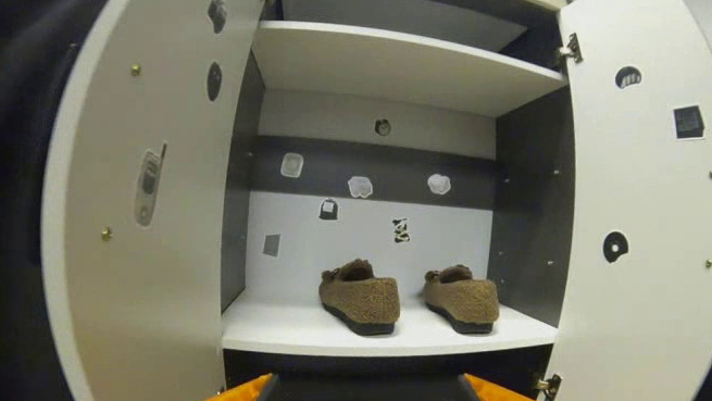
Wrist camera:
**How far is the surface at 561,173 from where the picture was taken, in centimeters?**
46.5 centimeters

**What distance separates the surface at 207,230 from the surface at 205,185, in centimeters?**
5.0 centimeters

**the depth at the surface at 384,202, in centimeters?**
65.8 centimeters

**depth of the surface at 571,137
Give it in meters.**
0.442 meters

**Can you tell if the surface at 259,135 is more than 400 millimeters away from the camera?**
Yep

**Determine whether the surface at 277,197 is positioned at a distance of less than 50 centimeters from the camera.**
Nope

